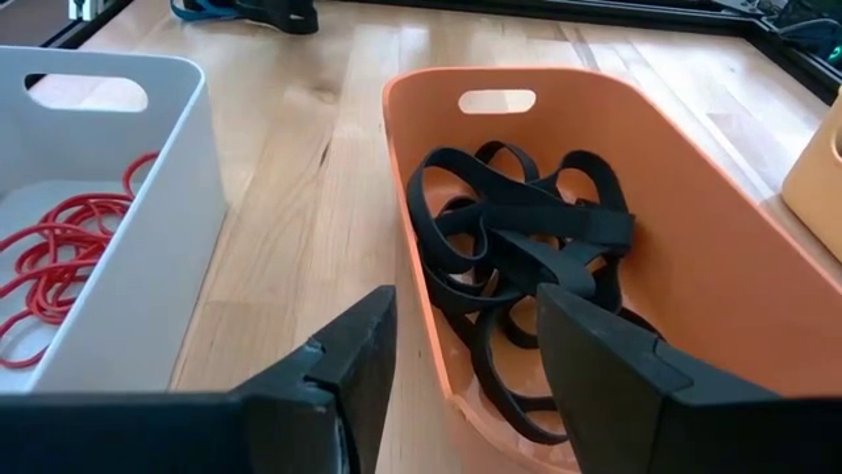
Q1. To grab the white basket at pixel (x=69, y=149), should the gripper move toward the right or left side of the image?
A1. Left.

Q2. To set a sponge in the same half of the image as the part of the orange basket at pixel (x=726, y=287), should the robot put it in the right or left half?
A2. Right.

